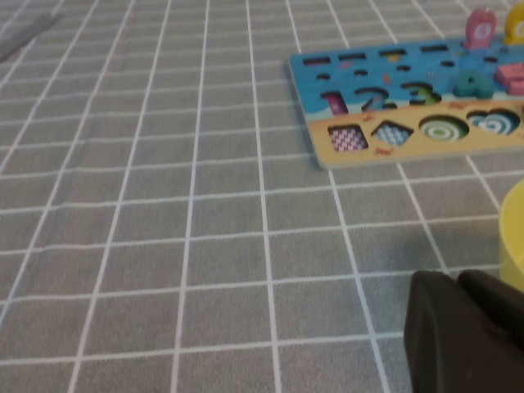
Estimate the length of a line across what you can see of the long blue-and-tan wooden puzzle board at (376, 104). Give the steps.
Actual span ≈ 15.9 cm
Opposite edges: (304, 112), (506, 90)
Span in pixels = √((506 − 304)² + (112 − 90)²) = 203 px
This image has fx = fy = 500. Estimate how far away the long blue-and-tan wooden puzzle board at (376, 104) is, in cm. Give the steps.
Depth = focal length × actual span / span in pixels = 500 × 15.9 / 203 = 39.2 cm
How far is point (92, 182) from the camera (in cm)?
34.7
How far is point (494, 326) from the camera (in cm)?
9.0
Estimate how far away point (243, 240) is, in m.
0.295
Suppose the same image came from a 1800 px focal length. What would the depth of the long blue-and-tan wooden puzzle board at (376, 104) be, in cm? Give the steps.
Depth = focal length × actual span / span in pixels = 1800 × 15.9 / 203 = 141.0 cm
